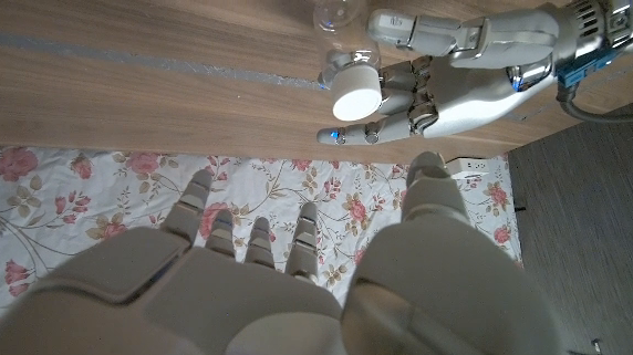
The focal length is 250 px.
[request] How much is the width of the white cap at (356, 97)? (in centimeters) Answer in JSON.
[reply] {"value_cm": 3.2}
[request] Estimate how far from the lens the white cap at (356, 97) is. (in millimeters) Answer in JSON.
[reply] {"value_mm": 174}
